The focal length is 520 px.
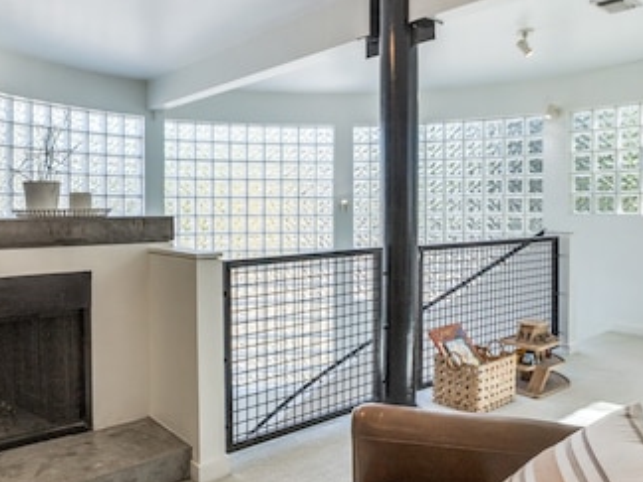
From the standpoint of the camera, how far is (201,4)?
321 cm

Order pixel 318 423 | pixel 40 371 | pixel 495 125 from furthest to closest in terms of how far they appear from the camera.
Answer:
pixel 495 125, pixel 318 423, pixel 40 371

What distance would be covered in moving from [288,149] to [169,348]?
4.31 m

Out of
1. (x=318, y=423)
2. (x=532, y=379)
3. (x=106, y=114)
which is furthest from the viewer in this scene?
(x=106, y=114)

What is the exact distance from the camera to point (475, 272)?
4151 mm

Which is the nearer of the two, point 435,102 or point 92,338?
point 92,338

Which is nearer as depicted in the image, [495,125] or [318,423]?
[318,423]

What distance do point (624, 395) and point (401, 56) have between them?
2559mm

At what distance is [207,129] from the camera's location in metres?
5.84

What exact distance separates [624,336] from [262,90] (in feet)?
14.1

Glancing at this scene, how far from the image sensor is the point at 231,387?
8.40 feet

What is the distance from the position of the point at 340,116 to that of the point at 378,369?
395 cm

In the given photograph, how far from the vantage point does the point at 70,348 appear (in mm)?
2296

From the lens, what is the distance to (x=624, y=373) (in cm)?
414

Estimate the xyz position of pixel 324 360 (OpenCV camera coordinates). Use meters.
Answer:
(-0.02, 0.94, 4.29)

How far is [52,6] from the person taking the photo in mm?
3039

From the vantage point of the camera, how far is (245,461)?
2.52 m

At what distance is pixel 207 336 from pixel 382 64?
1870 mm

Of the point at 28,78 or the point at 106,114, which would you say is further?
the point at 106,114

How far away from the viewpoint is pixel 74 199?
2.34m

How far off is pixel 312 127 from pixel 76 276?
4533 millimetres

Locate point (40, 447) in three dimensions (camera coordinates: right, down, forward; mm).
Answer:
(-1234, 900, 2162)

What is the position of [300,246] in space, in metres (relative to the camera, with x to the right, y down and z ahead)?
(-0.32, 0.06, 6.59)
